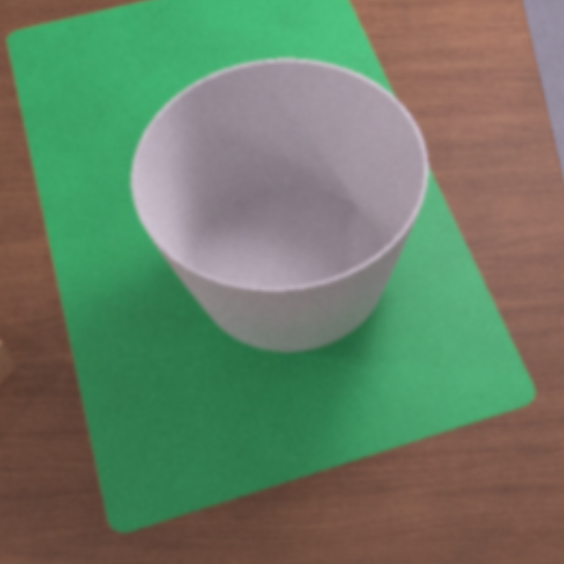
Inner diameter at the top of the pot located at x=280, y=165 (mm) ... 170
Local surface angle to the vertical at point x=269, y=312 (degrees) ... 11
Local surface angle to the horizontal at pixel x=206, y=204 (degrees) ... 77
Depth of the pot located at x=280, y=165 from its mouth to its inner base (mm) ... 102
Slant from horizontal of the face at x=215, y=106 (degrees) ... 79
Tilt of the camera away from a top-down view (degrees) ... 33
